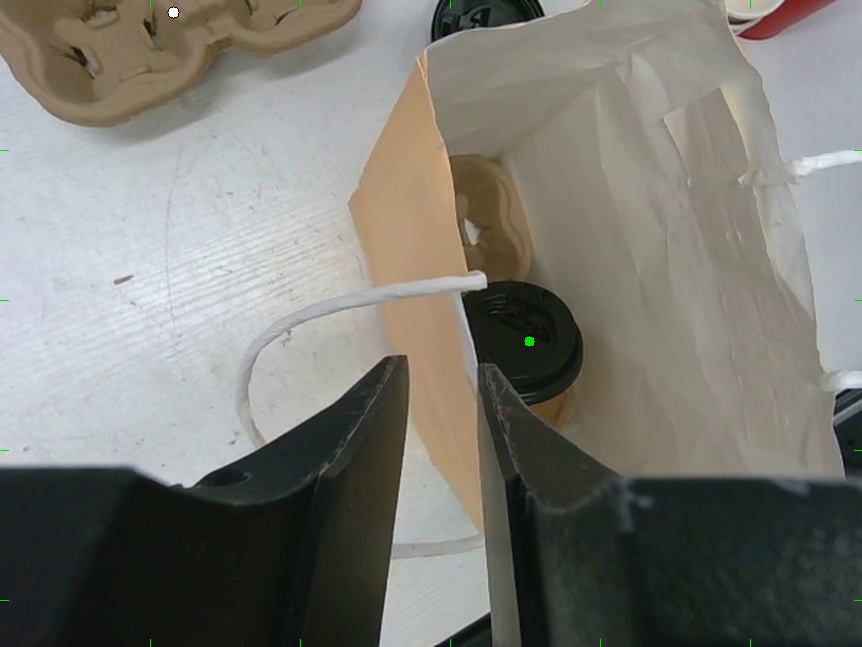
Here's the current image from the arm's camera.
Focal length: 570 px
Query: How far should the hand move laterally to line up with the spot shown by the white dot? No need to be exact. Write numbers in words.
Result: seven inches left
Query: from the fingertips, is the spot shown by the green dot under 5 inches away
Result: nope
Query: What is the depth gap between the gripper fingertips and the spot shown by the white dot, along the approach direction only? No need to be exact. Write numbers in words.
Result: ten inches
